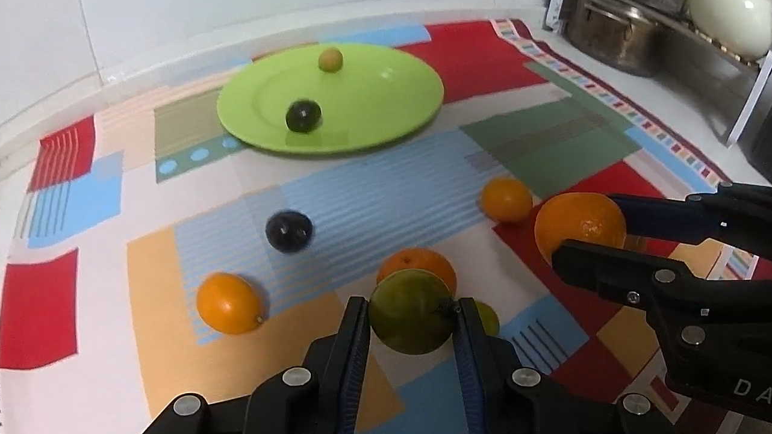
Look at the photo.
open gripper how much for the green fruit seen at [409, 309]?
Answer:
Best guess: 2.6 cm.
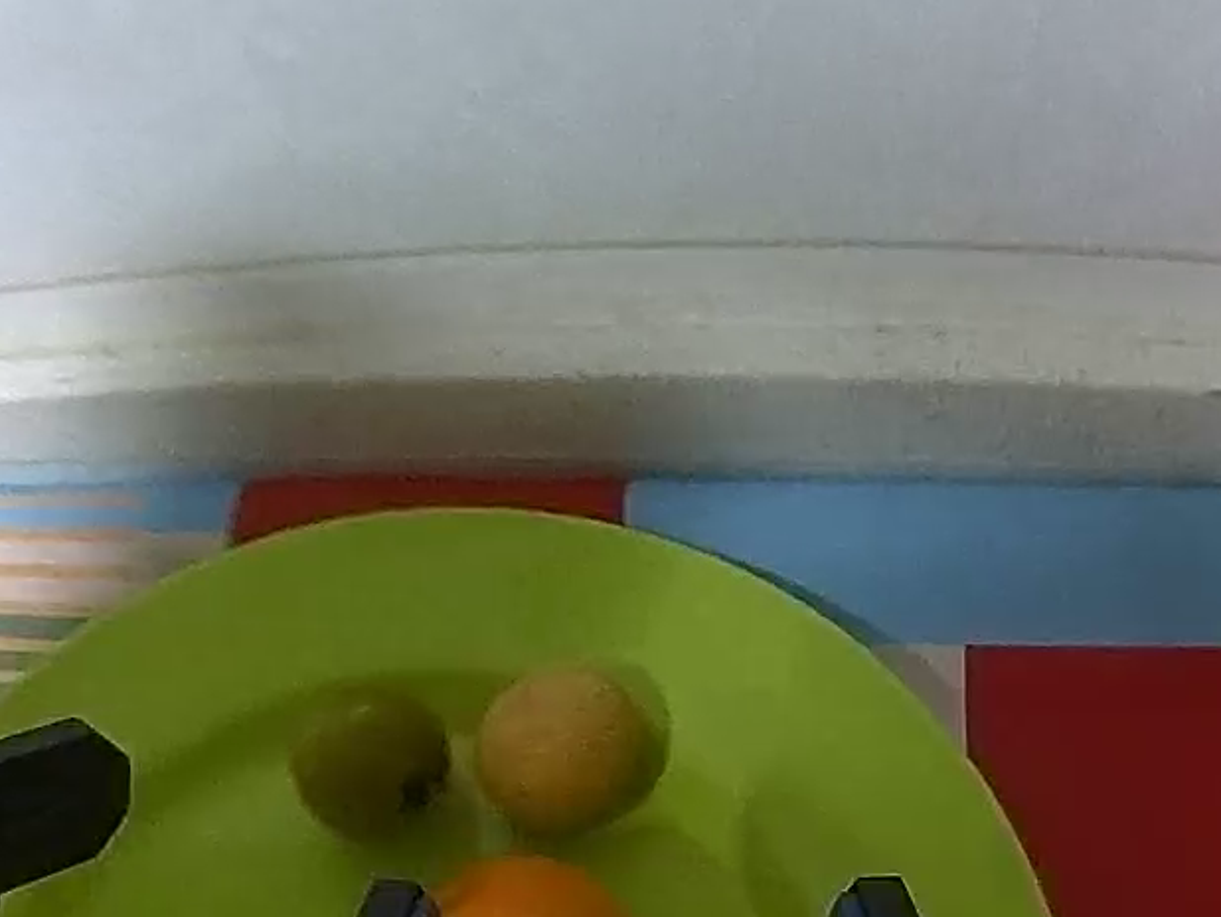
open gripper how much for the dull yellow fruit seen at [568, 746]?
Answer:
Best guess: 2.9 cm.
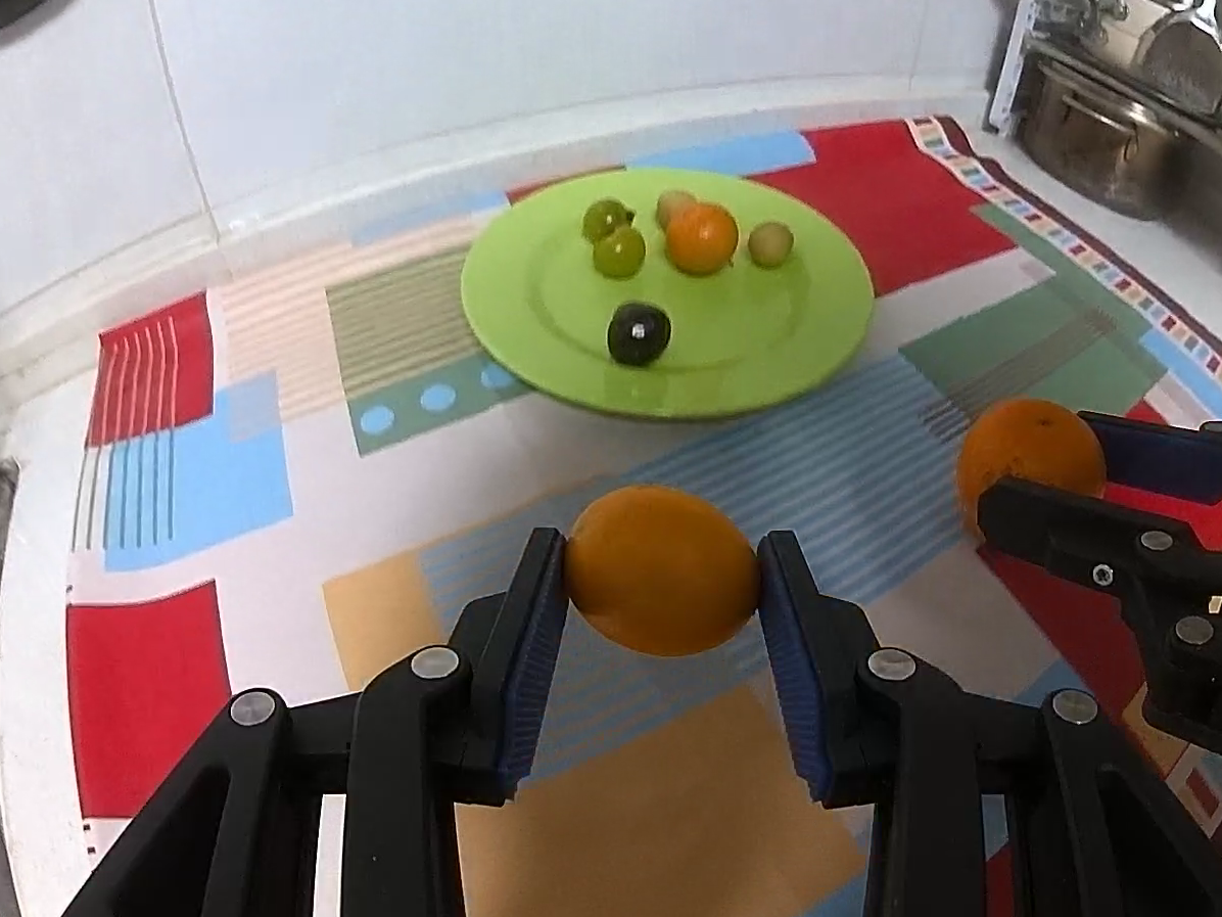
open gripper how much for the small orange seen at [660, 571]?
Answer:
Best guess: 3.5 cm.
